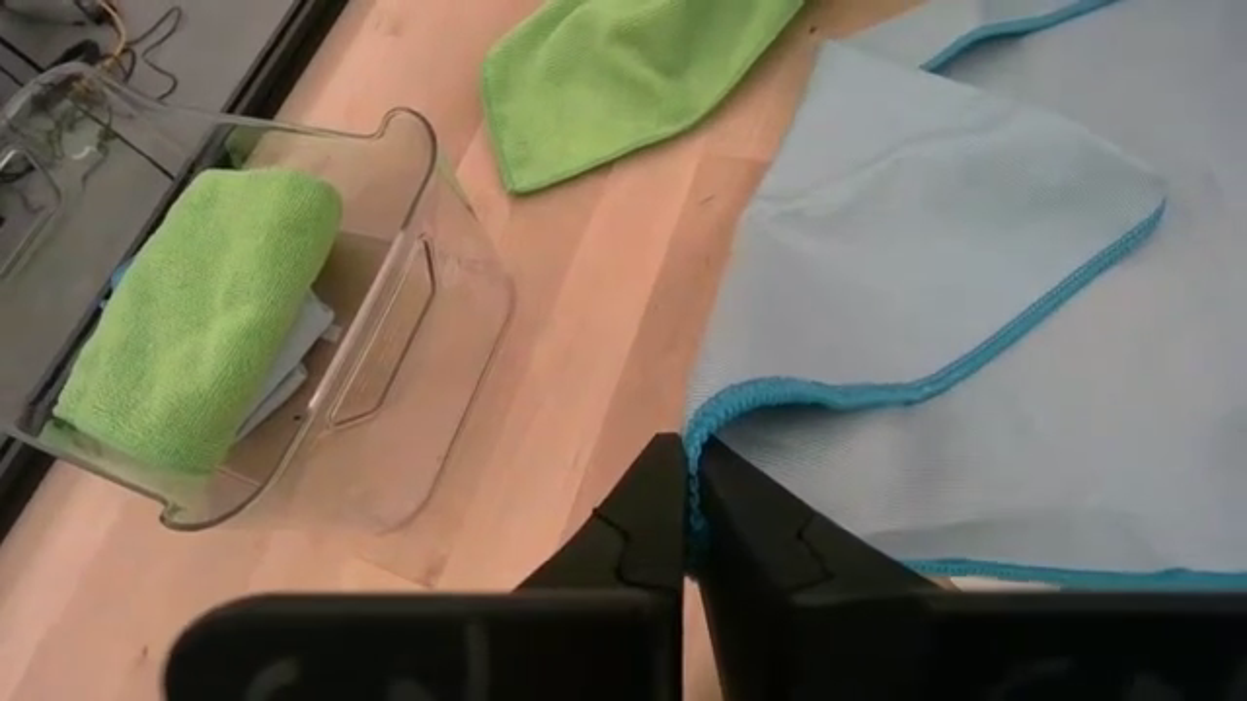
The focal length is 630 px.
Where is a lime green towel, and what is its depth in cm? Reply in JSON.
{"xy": [197, 320], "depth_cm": 30.0}
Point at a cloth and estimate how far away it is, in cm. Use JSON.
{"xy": [1010, 499], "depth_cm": 23.1}
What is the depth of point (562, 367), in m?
0.306
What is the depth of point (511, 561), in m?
0.276
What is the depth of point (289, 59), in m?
0.432
